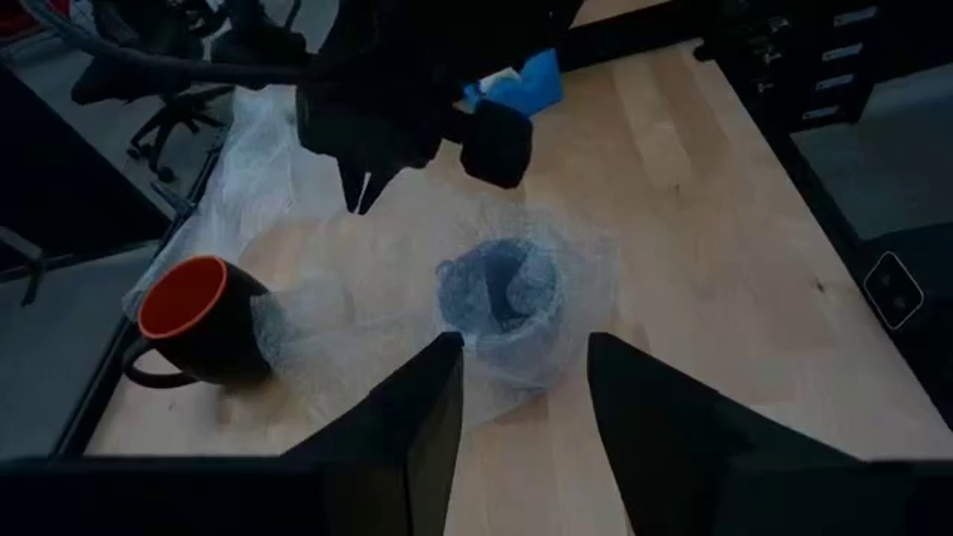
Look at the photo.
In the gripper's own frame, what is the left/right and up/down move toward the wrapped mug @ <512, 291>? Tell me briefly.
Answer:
Shift 1.4 centimetres to the right and 8.2 centimetres down.
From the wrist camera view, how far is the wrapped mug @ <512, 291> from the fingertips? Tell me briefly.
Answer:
I estimate 25.3 centimetres.
